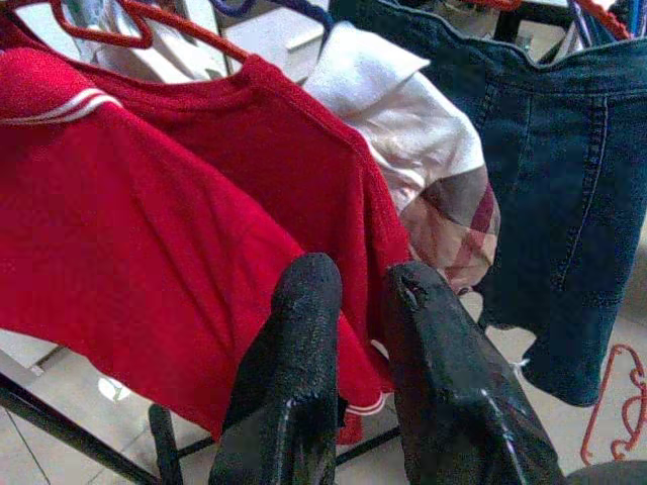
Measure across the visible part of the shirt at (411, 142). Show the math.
Real span: about 19.2 cm
Edges: (335, 26), (491, 262)
Span in pixels = sqrt((491 - 335)^2 + (262 - 26)^2) = 283 px
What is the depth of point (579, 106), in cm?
30.8
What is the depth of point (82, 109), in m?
0.20
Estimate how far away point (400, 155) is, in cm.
26.2
